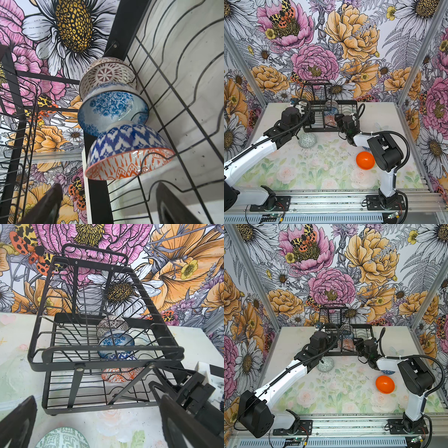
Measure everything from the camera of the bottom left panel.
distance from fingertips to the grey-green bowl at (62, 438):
23.5 centimeters.
